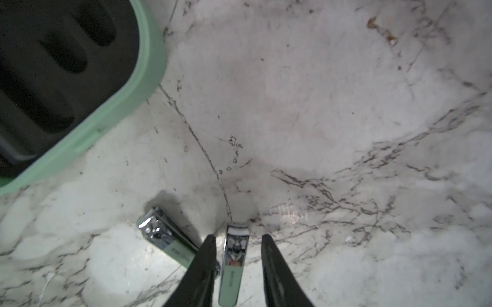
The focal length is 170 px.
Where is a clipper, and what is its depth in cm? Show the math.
Position in the image: (233, 265)
Edge pixels: (222, 265), (243, 267)
Apparent span = √((243 - 222)² + (267 - 265)²) = 21 px
Real span ≈ 1.2 cm
Distance = focal length · real span / apparent span = 170 · 1.2 / 21 = 9.7 cm
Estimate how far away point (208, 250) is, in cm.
8.1
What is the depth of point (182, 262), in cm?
9.8
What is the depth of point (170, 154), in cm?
9.4
